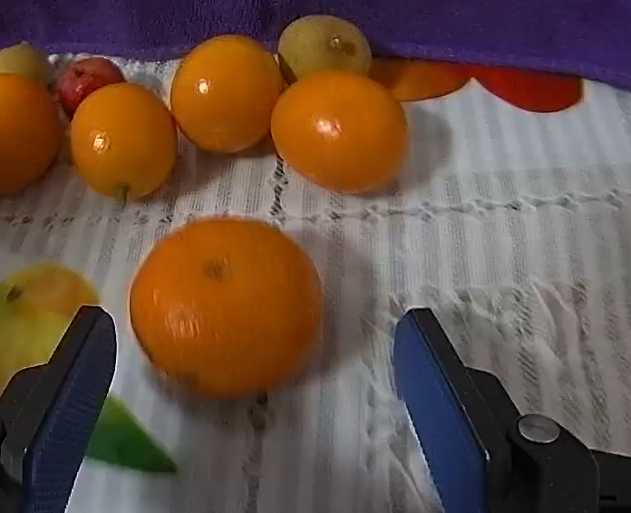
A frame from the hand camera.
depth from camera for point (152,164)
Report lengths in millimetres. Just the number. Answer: 144
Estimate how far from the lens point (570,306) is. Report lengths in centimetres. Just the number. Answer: 13.0
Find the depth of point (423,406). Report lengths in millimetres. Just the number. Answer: 95
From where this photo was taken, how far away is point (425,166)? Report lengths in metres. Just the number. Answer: 0.155
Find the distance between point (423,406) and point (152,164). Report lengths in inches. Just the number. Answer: 3.7
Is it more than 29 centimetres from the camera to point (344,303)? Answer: No.
